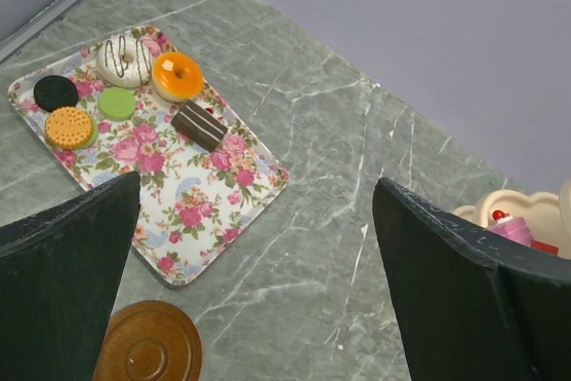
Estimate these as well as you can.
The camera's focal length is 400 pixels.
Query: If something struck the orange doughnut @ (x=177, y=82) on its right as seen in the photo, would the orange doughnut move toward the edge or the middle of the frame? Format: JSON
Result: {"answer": "the edge"}
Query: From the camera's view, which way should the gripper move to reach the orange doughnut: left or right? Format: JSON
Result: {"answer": "left"}
